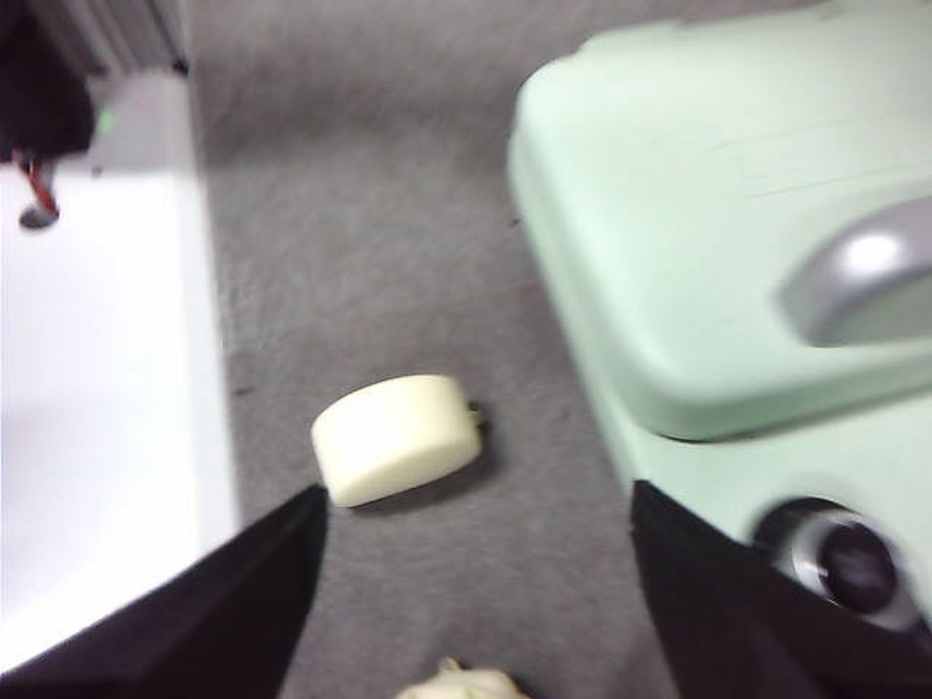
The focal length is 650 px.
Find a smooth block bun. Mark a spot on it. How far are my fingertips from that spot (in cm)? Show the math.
Where the fingertips would meet: pixel (482, 504), depth ≈ 12.3 cm
Smooth block bun: pixel (398, 436), depth ≈ 24.3 cm
Ahead = object depth − fingertip depth = 24.3 − 12.3 = 12.0 cm
Right of the fingertips ≈ -3.0 cm
Down from the fingertips ≈ 0.3 cm
Straight-line distance = √(ahead² + right² + down²) = √(12.0² + (-3.0)² + 0.3²) = 12.4 cm
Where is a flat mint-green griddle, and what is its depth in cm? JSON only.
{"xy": [699, 220], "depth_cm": 22.4}
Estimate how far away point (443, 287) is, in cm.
31.3
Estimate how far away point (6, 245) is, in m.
0.321
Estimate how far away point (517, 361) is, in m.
0.295
